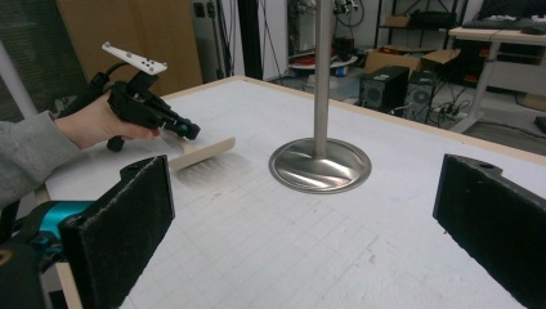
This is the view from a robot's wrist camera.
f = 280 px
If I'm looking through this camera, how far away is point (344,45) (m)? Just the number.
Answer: 3.502
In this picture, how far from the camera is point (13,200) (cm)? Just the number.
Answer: 38.5
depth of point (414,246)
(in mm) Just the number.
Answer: 273
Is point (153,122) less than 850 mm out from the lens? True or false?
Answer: True
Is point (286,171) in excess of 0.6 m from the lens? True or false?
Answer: False
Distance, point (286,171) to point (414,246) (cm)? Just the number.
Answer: 18.0
